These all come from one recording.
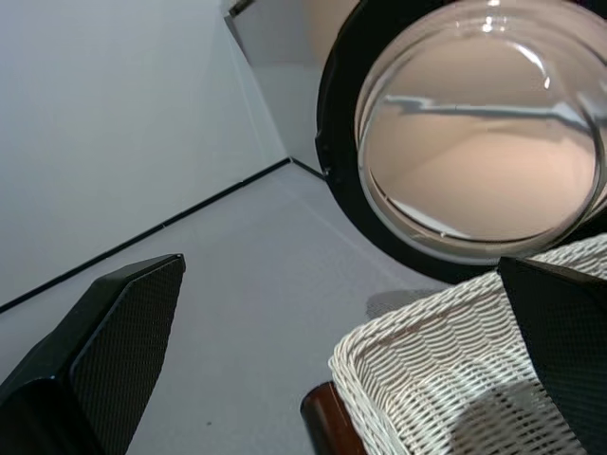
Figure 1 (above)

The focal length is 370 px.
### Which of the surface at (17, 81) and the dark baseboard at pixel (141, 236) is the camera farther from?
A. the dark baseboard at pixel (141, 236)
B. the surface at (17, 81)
A

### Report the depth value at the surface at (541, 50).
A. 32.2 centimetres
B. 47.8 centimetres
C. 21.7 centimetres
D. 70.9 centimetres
A

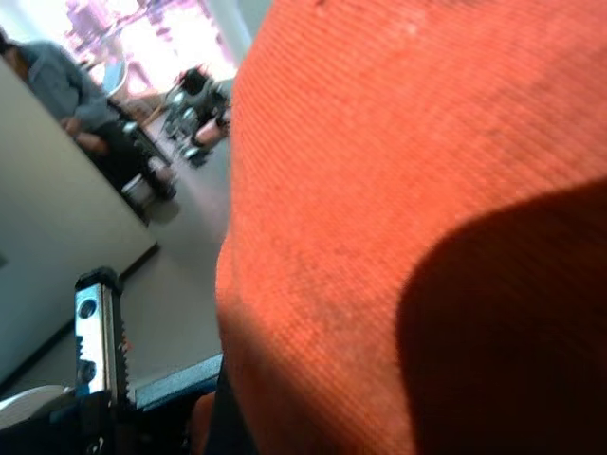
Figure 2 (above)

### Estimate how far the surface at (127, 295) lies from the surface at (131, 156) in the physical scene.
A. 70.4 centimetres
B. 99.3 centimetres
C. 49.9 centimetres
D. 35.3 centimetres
A

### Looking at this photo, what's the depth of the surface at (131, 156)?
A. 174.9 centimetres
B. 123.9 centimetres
A

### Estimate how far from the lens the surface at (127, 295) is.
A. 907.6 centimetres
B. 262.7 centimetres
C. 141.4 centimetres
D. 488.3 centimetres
C

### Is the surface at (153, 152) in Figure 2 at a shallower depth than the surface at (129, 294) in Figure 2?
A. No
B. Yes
A

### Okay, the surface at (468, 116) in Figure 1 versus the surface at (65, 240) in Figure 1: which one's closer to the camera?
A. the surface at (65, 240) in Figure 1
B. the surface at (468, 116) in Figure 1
B

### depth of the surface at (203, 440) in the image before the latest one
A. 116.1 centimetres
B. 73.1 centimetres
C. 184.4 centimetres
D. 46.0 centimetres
B

